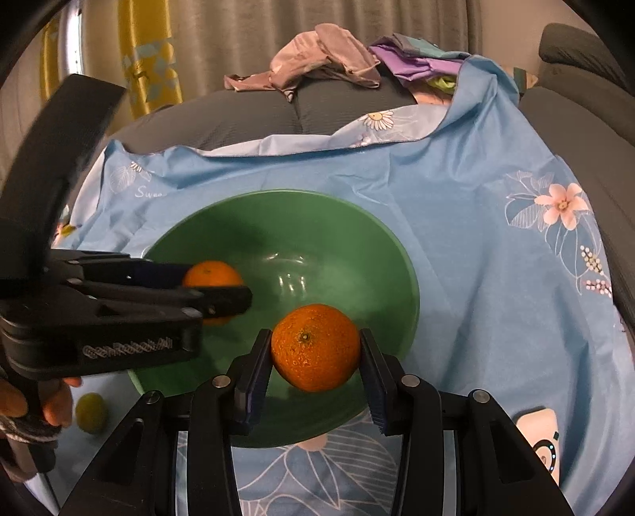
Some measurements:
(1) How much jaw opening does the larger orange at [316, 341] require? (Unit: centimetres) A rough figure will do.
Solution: approx. 4 cm
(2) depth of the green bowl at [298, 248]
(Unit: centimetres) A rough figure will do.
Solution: approx. 25 cm
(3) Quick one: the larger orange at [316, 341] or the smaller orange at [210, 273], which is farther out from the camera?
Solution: the smaller orange
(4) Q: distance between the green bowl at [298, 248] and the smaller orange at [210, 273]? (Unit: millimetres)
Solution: approx. 115 mm
